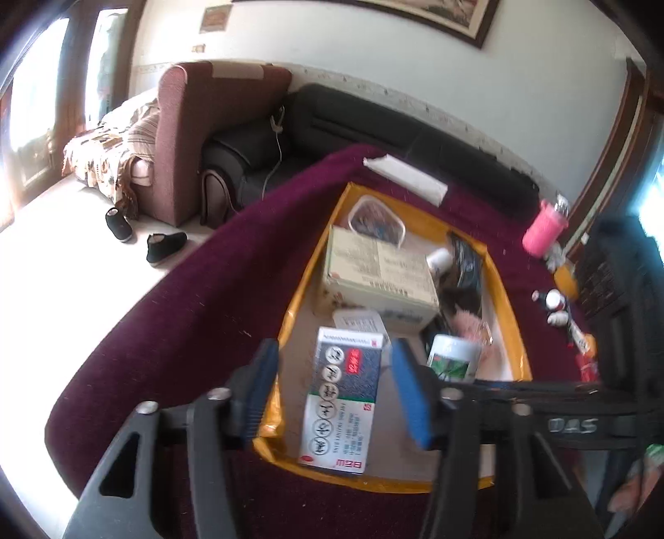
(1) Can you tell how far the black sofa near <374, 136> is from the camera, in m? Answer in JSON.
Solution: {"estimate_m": 1.291}
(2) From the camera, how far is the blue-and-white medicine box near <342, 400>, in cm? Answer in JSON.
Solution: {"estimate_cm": 11.2}
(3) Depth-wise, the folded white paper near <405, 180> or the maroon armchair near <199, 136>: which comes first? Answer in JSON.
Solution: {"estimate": "folded white paper"}
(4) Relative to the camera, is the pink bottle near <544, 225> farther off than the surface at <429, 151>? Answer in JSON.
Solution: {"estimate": false}
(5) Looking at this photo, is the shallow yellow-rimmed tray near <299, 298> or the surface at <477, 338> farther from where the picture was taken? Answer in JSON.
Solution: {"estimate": "surface at <477, 338>"}
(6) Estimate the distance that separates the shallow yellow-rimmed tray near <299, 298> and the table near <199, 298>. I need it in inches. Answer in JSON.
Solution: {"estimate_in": 3.2}
